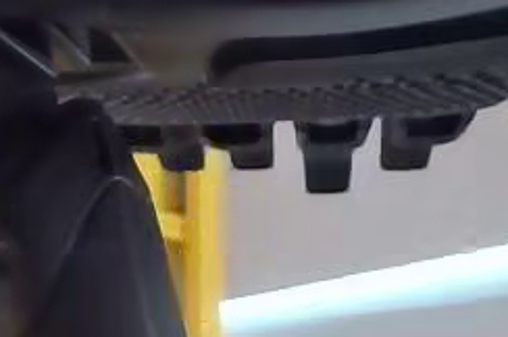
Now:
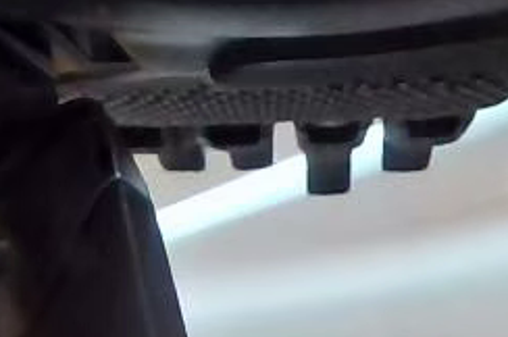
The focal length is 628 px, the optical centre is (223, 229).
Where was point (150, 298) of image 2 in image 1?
on the gripper
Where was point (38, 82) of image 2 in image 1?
on the gripper
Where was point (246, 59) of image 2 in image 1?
on the gripper
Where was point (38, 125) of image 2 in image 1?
on the gripper
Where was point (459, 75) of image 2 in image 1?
on the gripper
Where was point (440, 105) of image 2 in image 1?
on the gripper
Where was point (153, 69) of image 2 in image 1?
on the gripper
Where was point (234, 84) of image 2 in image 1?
on the gripper
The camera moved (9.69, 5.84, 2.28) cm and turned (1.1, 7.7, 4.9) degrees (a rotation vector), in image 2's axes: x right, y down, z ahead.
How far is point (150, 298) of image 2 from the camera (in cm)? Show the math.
In image 1: it moves with the camera, so can't triangulate
Depth ≈ 7.3 cm
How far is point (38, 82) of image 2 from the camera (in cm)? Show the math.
In image 1: it moves with the camera, so can't triangulate
Depth ≈ 6.0 cm
